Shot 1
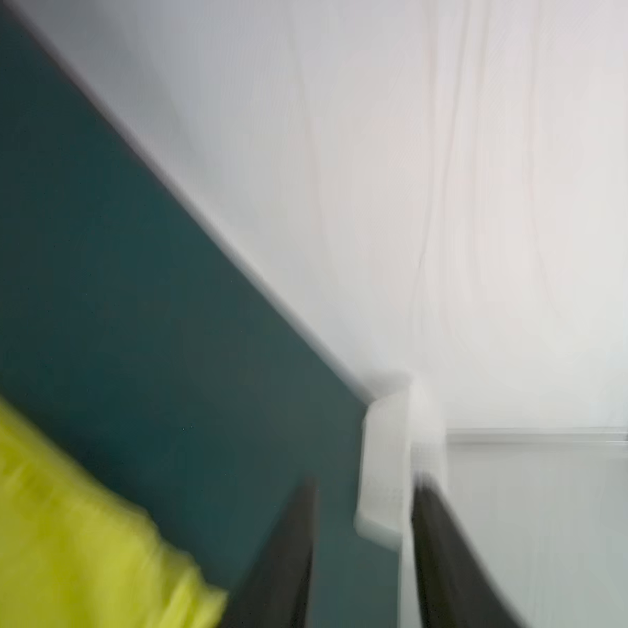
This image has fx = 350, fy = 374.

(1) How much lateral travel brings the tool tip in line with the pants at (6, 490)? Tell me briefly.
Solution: I'd say 19.9 cm to the left.
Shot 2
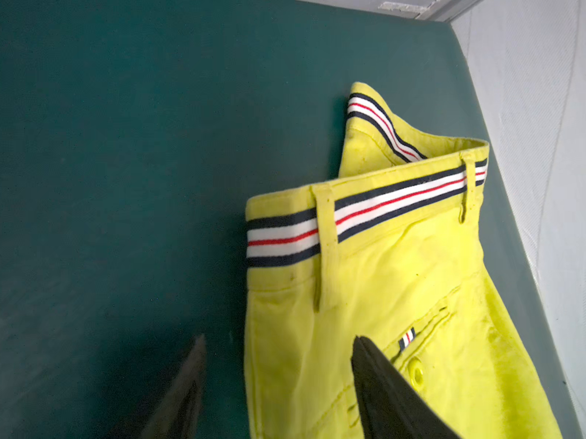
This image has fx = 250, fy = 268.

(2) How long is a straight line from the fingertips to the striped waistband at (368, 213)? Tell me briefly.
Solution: That's about 7.6 cm.
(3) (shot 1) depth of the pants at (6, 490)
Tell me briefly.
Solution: 19.4 cm or so.
